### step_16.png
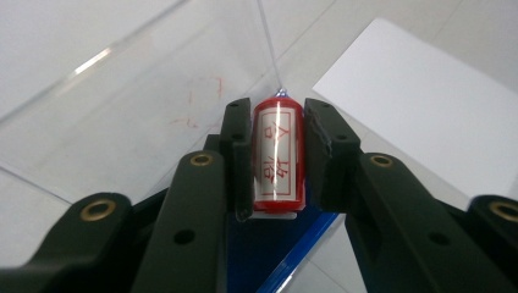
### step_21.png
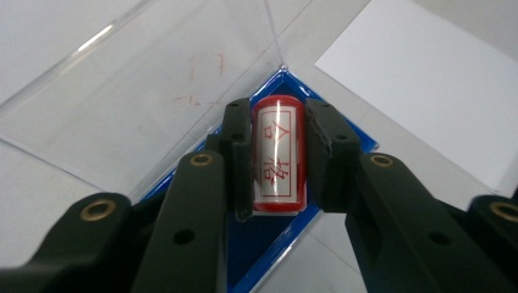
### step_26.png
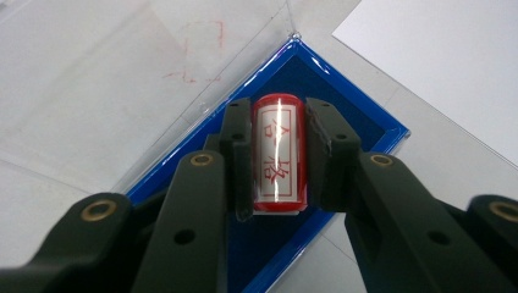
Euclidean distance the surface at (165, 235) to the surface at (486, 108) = 0.192 m.
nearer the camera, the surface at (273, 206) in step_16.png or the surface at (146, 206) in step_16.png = The surface at (146, 206) in step_16.png.
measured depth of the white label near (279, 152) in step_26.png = 0.103 m.
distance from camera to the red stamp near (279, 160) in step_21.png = 0.103 m.
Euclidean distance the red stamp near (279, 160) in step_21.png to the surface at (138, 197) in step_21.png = 0.119 m.
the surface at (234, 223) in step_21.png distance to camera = 0.159 m.
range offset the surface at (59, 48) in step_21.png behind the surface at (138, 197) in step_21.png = 0.034 m.
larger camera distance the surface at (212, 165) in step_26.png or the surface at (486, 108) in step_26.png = The surface at (486, 108) in step_26.png.
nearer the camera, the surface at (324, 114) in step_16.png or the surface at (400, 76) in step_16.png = The surface at (324, 114) in step_16.png.
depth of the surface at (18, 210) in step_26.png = 0.150 m.
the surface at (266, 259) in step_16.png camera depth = 0.150 m.
